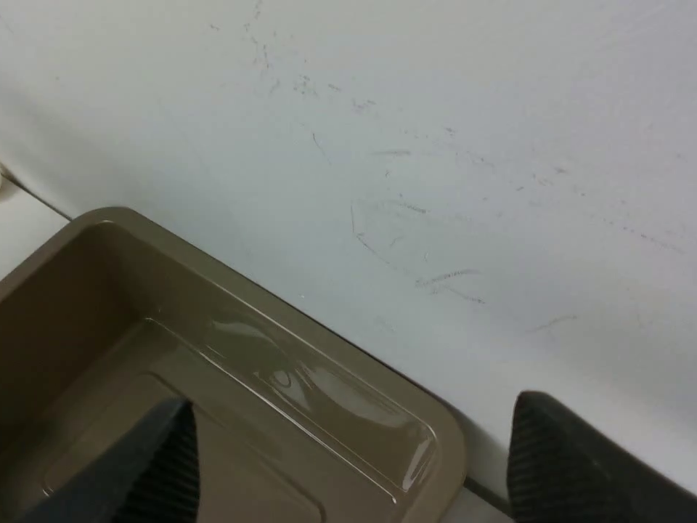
How far is the point at (385, 378) from me, looking through this camera? [mm] Leave out the unit.
Answer:
338
How far is the point at (62, 51) from where the picture was taken? [mm] Leave out the unit.
Answer:
311
Do you think the point at (410, 150) or the point at (666, 177) is closer to the camera?
Answer:
point at (666, 177)
